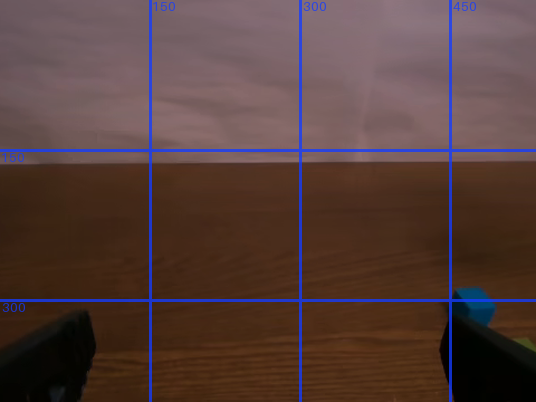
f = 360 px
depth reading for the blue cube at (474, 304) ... 32.9 centimetres.
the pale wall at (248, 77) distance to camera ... 58.2 centimetres.
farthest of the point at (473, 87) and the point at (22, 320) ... The point at (473, 87).
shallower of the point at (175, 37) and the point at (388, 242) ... The point at (388, 242).
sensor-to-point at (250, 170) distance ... 62.2 centimetres.
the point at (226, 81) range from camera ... 58.1 centimetres.
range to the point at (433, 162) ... 70.5 centimetres.
